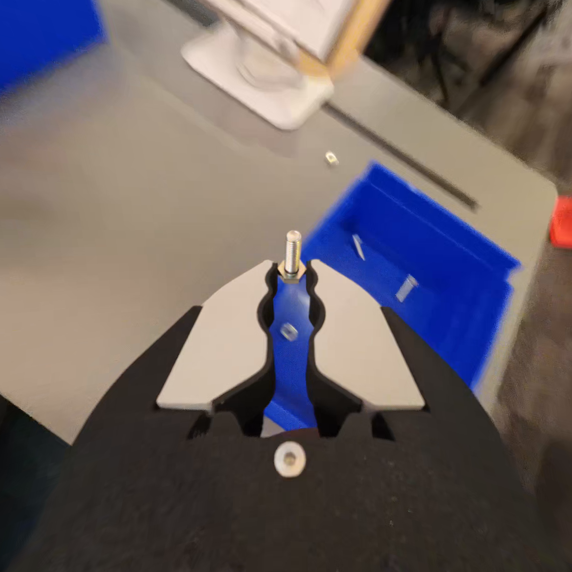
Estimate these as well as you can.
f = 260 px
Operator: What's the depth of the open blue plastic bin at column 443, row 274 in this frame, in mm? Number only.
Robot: 357
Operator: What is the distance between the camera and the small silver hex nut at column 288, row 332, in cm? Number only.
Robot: 32.5
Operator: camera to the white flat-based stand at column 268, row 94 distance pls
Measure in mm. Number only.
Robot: 431
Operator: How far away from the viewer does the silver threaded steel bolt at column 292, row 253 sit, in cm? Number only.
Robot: 12.2
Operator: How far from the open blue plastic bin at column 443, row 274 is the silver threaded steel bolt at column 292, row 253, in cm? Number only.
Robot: 32.4
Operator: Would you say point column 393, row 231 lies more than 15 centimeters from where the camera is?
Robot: Yes
